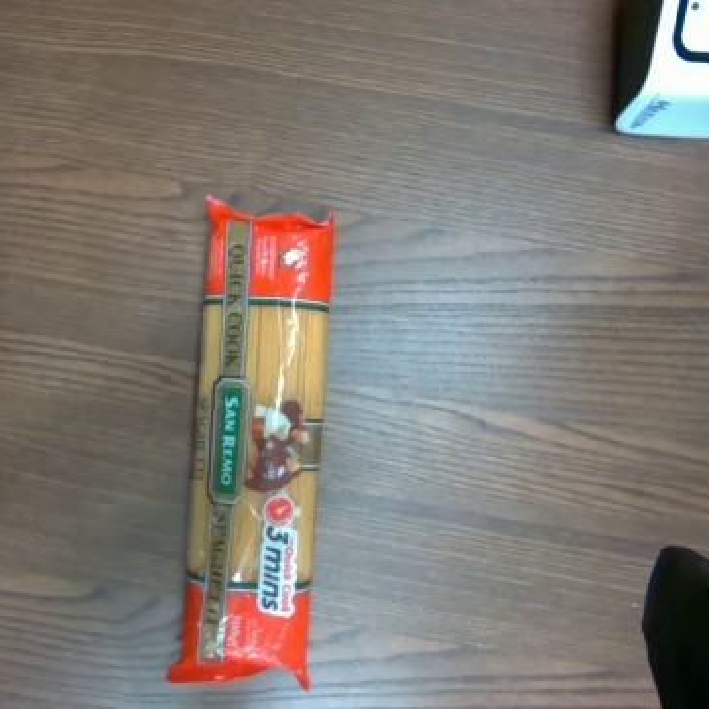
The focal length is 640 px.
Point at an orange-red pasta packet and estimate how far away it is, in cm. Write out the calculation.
Pixel: (268, 272)
Endpoints: (195, 440), (319, 447)
Size in the image = √((319 - 195)² + (447 - 440)²) = 124 px
Actual size ≈ 8.1 cm
Distance from the camera = focal length · actual size / size in the image = 640 · 8.1 / 124 = 41.8 cm
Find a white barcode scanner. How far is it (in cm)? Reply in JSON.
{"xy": [706, 48], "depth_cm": 39.0}
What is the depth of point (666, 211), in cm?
45.4
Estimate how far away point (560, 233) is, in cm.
45.3
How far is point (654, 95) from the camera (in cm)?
40.4
